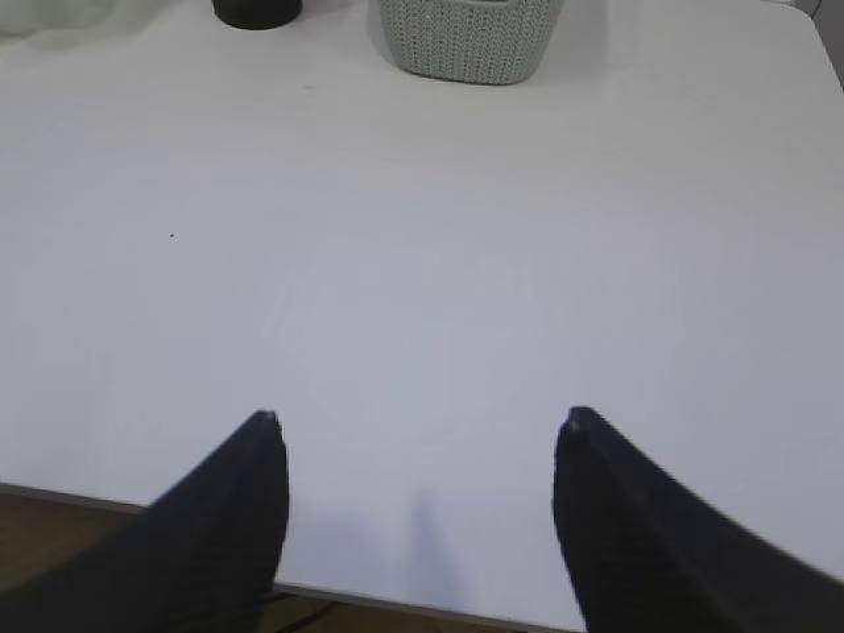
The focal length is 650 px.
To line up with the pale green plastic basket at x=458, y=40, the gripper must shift right.
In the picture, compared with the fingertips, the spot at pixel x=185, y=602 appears lower.
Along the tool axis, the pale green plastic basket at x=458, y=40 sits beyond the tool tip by 17 in.
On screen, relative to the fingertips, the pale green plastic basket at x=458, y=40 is higher.
